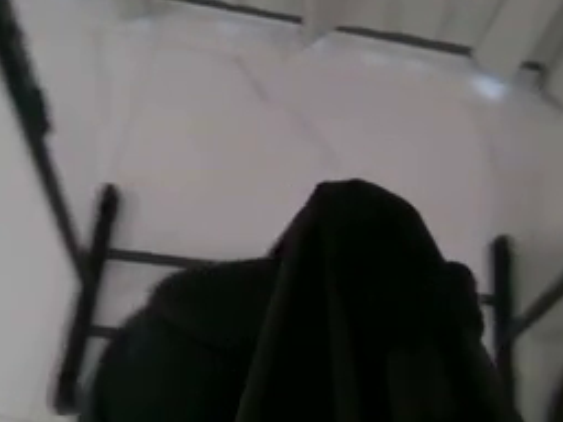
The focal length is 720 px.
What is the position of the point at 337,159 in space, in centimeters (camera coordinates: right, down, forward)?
(11.1, -10.0, 140.1)

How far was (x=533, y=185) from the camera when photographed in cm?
142.1

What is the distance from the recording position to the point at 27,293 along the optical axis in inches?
47.14

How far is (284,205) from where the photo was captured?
133.3 centimetres

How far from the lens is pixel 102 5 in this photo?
1.520 m

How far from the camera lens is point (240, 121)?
1.420m

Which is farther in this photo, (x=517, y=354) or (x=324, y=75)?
(x=324, y=75)

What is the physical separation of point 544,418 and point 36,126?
926 mm

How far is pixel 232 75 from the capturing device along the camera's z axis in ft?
4.826

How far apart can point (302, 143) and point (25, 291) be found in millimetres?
582

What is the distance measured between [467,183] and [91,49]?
80.4 centimetres

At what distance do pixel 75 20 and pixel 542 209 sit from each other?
102.1 cm

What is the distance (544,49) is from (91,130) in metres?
0.928

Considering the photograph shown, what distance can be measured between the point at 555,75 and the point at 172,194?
823 millimetres

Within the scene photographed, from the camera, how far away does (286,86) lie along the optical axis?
1473 mm

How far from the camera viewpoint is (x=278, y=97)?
1.456 m

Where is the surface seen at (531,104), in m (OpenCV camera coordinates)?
(0.532, -0.226, 1.520)

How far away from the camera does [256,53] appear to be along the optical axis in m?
1.504

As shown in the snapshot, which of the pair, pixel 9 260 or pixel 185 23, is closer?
pixel 9 260

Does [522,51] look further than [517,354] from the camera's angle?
Yes

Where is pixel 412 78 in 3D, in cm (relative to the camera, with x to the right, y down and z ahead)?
(27.8, -28.0, 151.8)
